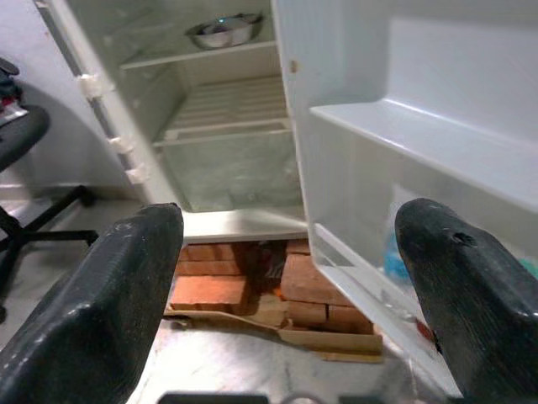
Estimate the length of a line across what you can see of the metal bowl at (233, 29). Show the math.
Physical size ≈ 13.2 cm
Endpoints: (191, 39), (261, 24)
Size in the image = √((261 - 191)² + (39 - 24)²) = 72 px
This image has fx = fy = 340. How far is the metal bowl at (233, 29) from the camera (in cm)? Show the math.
Distance from the camera = focal length × physical size / size in the image = 340 × 13.2 / 72 = 62.3 cm
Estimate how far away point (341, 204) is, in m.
0.56
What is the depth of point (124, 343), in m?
0.07
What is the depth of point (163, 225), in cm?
8.4
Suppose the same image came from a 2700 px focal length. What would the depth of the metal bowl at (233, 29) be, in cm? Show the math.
Distance from the camera = focal length × physical size / size in the image = 2700 × 13.2 / 72 = 495.0 cm
